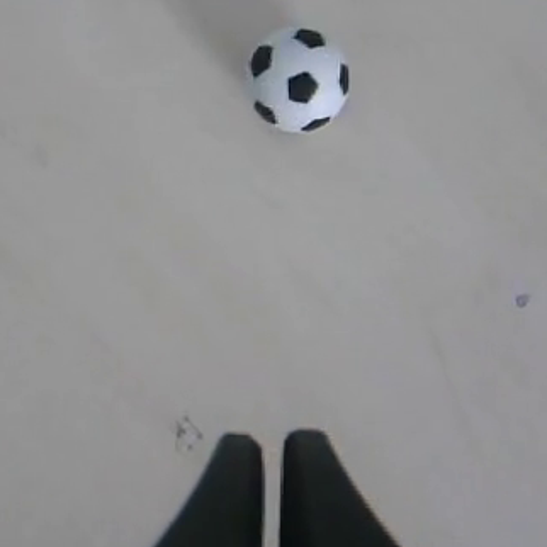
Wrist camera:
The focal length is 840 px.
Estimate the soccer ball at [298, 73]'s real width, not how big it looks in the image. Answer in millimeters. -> 33 mm
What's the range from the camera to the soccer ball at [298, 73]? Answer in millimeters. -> 270 mm
